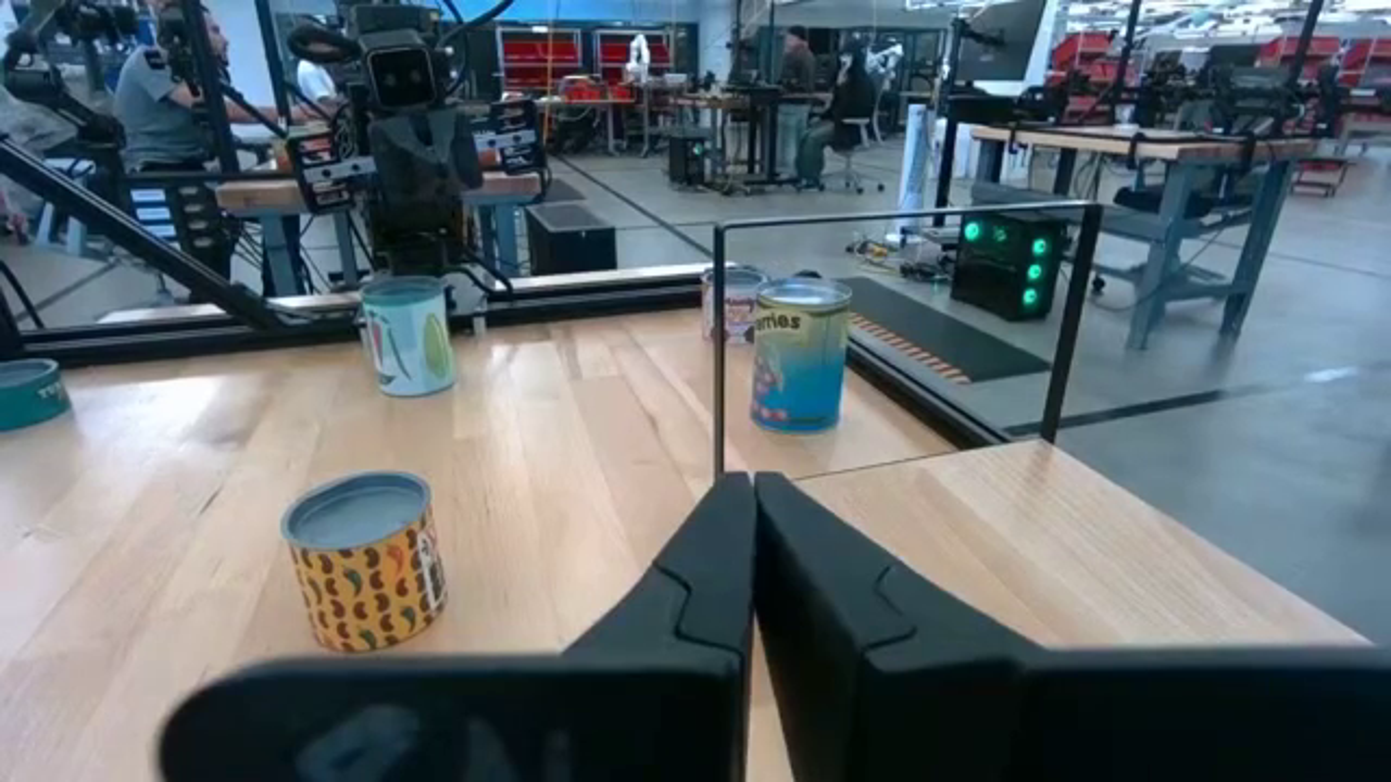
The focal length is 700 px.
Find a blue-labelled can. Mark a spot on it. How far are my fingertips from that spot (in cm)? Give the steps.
Where the fingertips would meet: at (763, 505), depth ~ 10.9 cm
Blue-labelled can: at (805, 305), depth ~ 47.7 cm
Ahead = object depth - fingertip depth = 47.7 - 10.9 = 36.8 cm
Right of the fingertips ~ 6.4 cm
Down from the fingertips ~ -7.3 cm
Straight-line distance = sqrt(ahead**2 + right**2 + down**2) = sqrt(36.8**2 + 6.4**2 + (-7.3)**2) = 38.1 cm
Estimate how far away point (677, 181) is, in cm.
552.1
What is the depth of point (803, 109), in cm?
510.7
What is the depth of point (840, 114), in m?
4.908
